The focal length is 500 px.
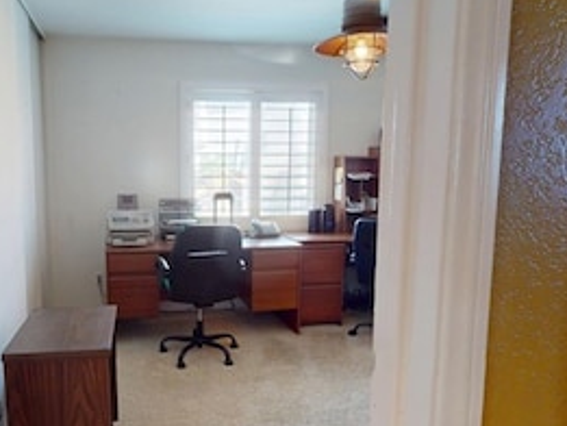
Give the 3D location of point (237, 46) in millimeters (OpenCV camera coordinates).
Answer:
(-433, -1373, 4173)

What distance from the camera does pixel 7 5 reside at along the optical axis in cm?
230

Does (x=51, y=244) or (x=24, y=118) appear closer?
(x=24, y=118)

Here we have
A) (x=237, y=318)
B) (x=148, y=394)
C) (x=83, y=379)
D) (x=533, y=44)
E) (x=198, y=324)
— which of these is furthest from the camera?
(x=237, y=318)

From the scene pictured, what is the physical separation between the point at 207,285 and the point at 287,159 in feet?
5.14

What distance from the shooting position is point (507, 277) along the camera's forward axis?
0.53 m

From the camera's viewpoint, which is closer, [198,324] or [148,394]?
[148,394]

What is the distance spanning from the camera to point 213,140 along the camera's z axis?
4.18m

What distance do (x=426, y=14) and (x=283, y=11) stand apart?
310 centimetres

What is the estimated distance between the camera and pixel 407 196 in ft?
1.71

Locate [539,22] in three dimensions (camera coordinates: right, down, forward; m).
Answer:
(0.23, -0.17, 0.51)

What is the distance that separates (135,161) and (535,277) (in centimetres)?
376

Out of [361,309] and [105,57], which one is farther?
[361,309]

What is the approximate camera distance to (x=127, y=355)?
335 centimetres

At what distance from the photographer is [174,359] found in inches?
131

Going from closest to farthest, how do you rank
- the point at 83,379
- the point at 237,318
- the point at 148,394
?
the point at 83,379 < the point at 148,394 < the point at 237,318

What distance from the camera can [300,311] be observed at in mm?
3976

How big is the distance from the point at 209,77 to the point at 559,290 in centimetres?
387

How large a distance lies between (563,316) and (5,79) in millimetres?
2473

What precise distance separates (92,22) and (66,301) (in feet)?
7.08

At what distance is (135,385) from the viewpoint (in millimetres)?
2904

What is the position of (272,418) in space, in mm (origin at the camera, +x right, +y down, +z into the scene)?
(-90, 1108, 2665)

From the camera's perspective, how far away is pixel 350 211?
4445mm
